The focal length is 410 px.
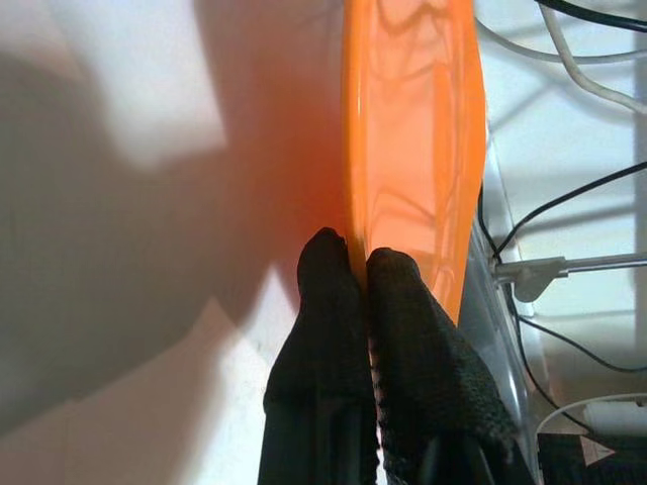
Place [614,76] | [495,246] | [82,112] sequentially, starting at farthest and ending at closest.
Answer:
[495,246]
[614,76]
[82,112]

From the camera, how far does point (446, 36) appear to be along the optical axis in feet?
0.607

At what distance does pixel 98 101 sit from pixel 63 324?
4.7 cm

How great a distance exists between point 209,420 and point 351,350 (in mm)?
55

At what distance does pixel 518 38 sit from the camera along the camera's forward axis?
368 millimetres

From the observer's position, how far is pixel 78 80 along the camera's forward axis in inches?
3.23

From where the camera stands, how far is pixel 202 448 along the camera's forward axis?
0.096m

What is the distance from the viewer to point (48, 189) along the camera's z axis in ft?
0.247

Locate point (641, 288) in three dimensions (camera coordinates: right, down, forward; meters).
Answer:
(0.420, 0.062, 0.534)

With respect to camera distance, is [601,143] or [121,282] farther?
[601,143]

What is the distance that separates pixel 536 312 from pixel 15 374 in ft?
2.211

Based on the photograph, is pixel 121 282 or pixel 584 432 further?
pixel 584 432

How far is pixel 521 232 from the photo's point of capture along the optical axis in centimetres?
52.6

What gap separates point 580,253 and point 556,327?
0.166 meters

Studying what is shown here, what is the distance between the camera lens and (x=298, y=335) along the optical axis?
0.067 metres

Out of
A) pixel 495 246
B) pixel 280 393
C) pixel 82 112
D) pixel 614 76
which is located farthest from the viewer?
pixel 495 246

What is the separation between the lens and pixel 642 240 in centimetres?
48.5

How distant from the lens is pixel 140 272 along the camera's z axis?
0.086m

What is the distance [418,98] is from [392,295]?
0.393ft

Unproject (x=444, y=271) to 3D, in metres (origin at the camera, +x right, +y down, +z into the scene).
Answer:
(0.062, 0.015, 0.213)

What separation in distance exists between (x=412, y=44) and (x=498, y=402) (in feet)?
0.466

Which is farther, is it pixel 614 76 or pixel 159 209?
pixel 614 76

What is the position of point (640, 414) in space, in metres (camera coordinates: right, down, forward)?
(0.469, 0.259, 0.598)
